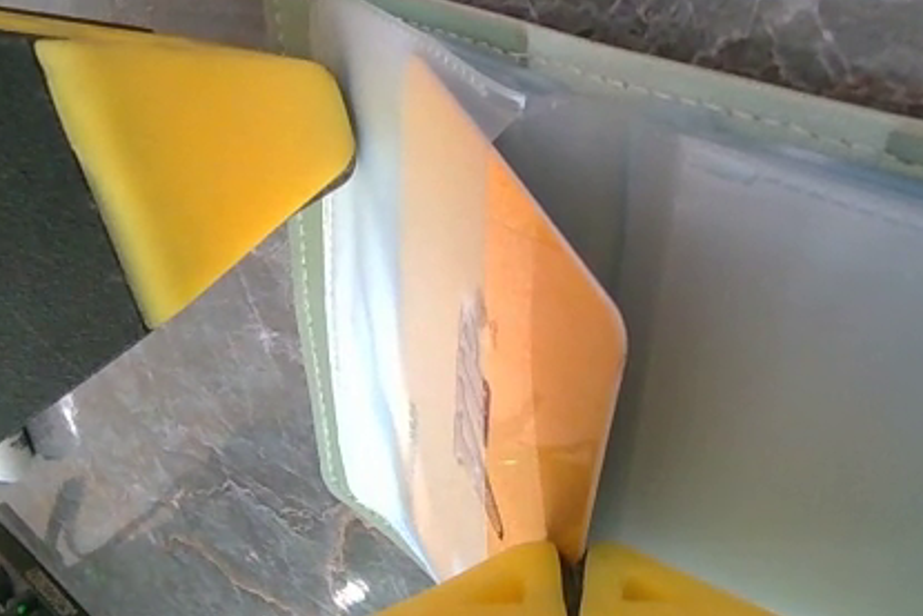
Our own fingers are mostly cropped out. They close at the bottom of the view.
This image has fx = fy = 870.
Question: The tan-orange credit card located at column 537, row 339 — how much sideways and how much up or down to line up? Roughly is fine. Don't use digits.
Answer: left: one centimetre and up: two centimetres

Question: how far forward must the claw go to be level with the tan-orange credit card located at column 537, row 339
Roughly is fine. Don't use digits.
Answer: two centimetres

